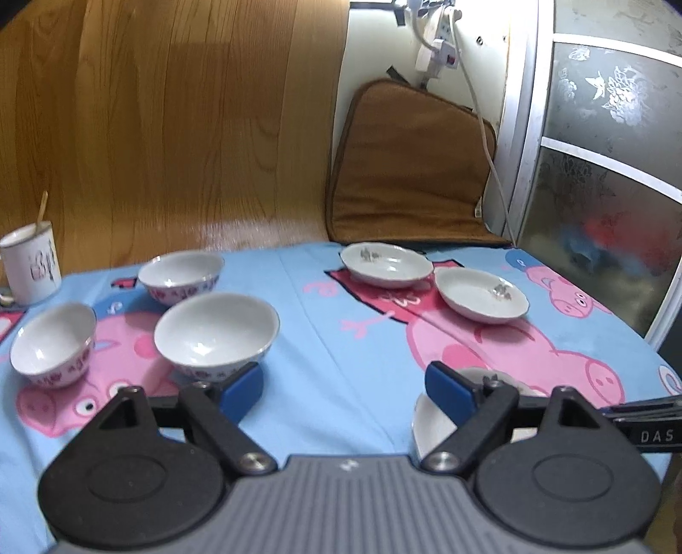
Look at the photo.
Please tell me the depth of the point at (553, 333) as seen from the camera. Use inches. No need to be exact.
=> Approximately 13 in
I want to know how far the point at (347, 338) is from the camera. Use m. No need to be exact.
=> Approximately 0.28 m
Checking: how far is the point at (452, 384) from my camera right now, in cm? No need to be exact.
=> Approximately 12 cm
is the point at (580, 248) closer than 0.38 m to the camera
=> No
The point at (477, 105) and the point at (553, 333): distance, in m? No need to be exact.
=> Approximately 0.51 m
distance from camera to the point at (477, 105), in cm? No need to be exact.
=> Approximately 55 cm
